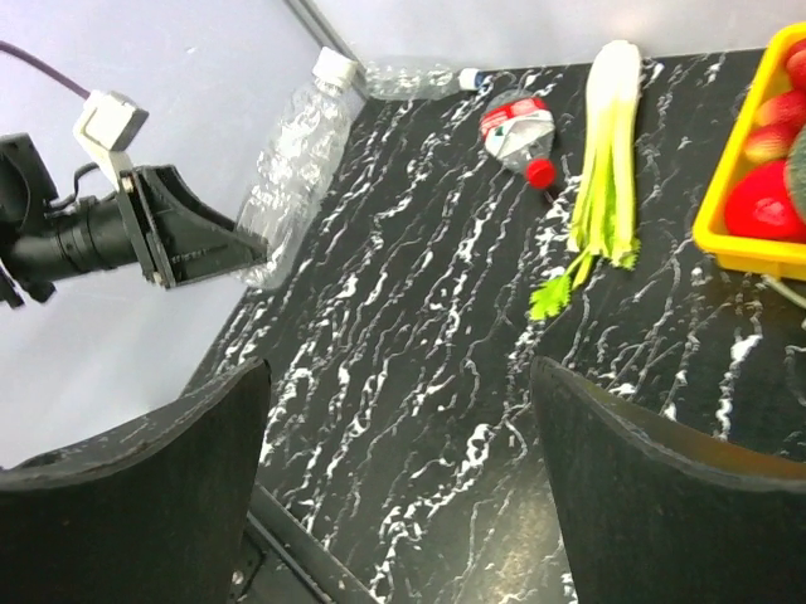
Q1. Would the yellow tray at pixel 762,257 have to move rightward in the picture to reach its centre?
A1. no

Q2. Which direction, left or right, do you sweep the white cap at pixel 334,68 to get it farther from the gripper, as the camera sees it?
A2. left

